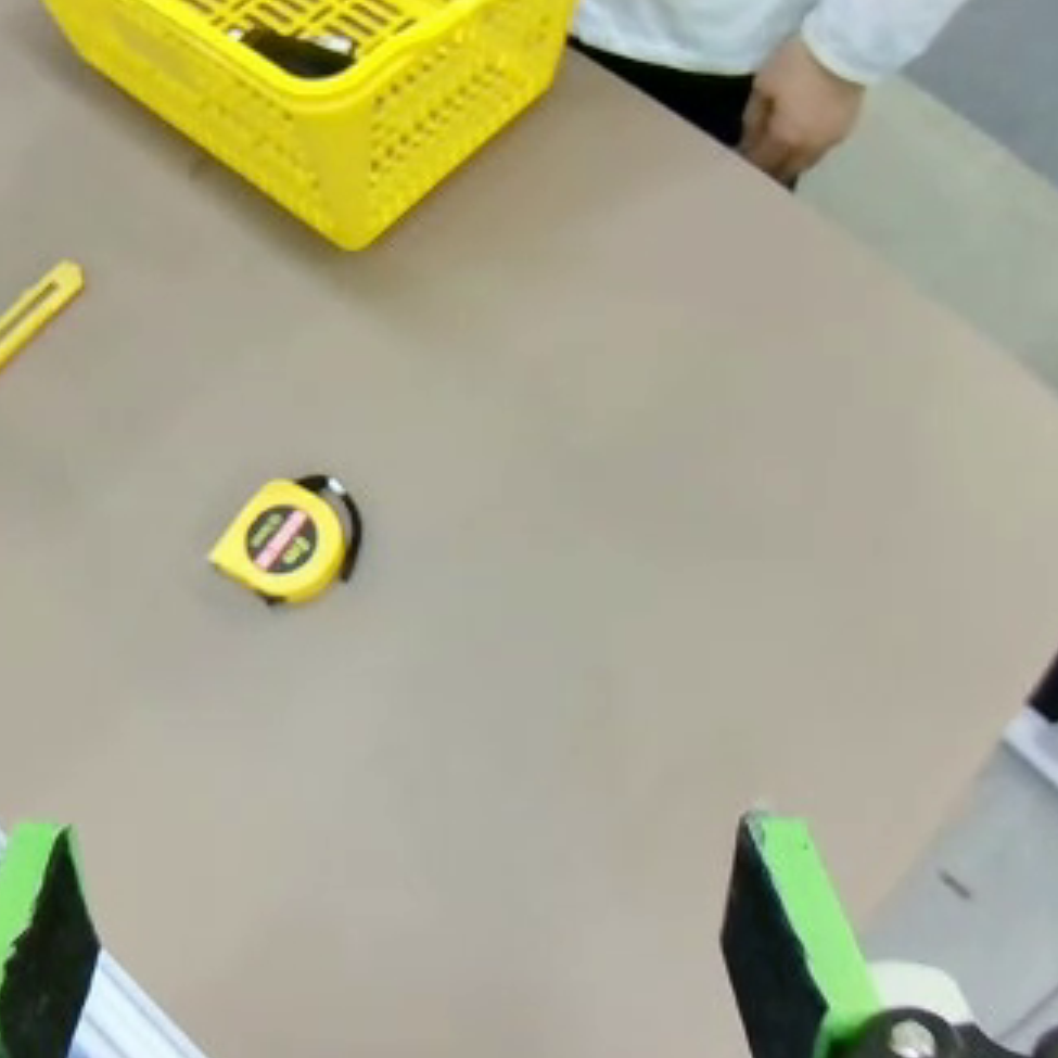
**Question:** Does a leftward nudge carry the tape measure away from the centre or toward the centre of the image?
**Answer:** away from the centre

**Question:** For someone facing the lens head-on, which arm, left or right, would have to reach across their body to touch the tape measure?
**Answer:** left

